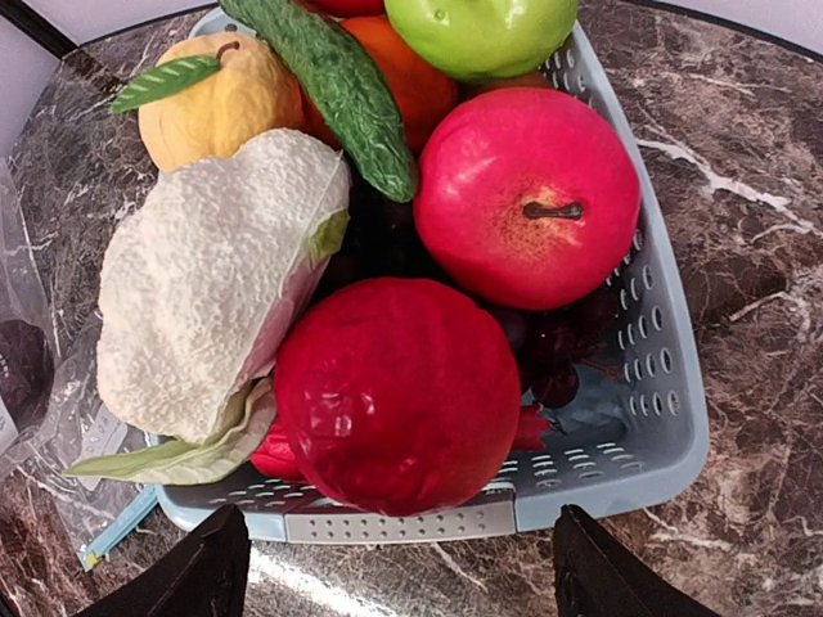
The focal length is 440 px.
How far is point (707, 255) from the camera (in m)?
0.195
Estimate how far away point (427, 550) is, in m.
0.203
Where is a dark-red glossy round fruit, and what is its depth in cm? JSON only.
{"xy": [395, 392], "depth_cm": 10.2}
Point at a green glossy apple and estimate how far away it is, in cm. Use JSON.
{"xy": [482, 30], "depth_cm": 12.9}
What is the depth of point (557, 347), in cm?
15.4
